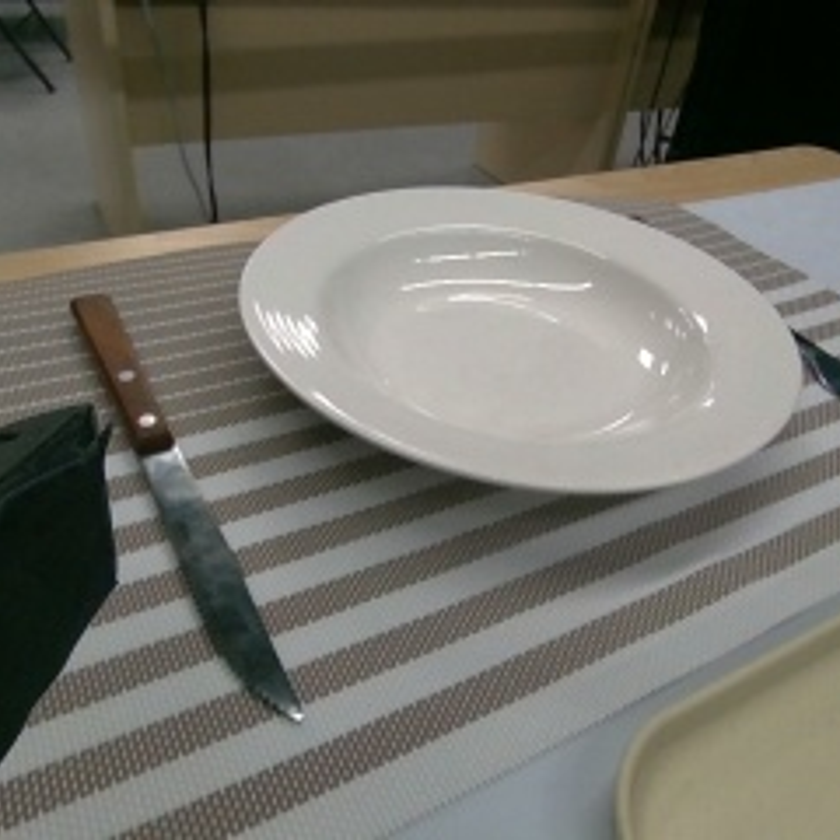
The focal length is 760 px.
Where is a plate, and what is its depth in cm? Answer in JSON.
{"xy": [519, 330], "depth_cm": 33.5}
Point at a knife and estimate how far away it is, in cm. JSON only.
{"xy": [187, 509], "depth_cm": 23.9}
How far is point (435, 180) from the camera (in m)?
2.389
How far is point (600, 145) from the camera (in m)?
1.936
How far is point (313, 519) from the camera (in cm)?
24.4
